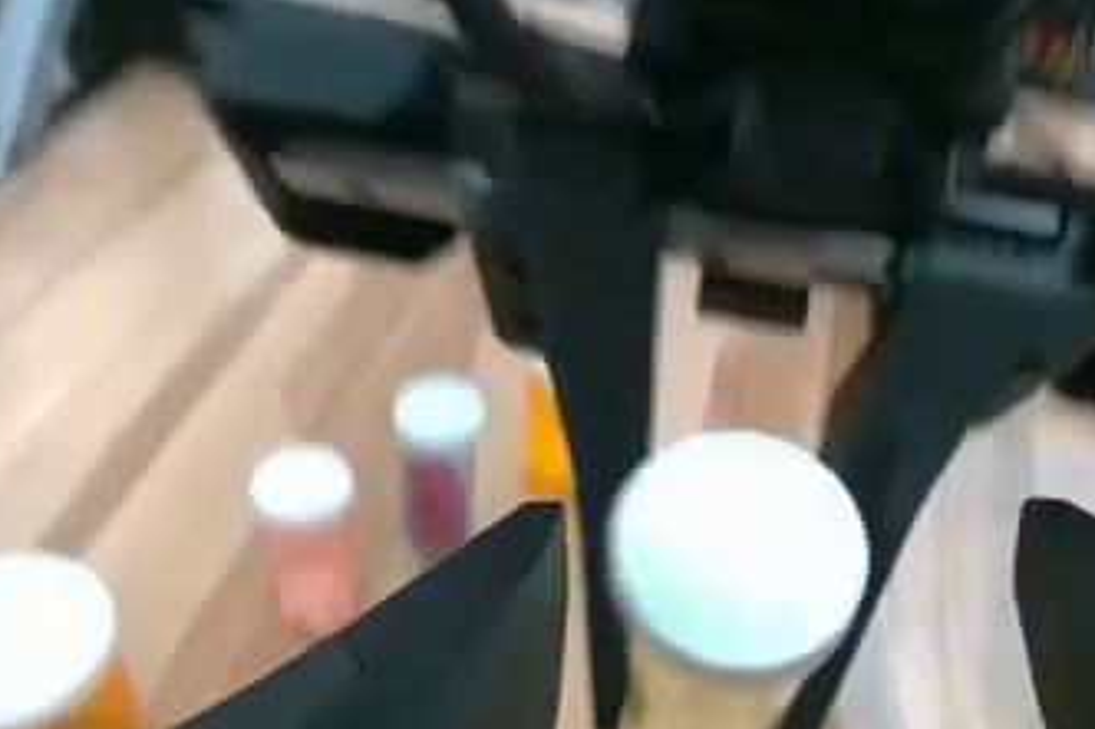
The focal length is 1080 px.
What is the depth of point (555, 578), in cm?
10.6
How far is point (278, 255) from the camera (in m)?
0.451
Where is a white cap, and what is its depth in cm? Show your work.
Pixel: (740, 545)
Edges: (611, 552), (865, 552)
Size in pixels = 865 - 611 = 254 px
Physical size ~ 2.6 cm
Depth = focal length * physical size / size in pixels = 1080 * 2.6 / 254 = 11.1 cm
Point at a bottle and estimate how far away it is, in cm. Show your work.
Pixel: (301, 486)
Edges: (266, 550), (353, 528)
Size in pixels = sqrt((353 - 266)**2 + (550 - 528)**2) = 90 px
Physical size ~ 2.4 cm
Depth = focal length * physical size / size in pixels = 1080 * 2.4 / 90 = 28.8 cm
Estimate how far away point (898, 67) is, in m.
0.160
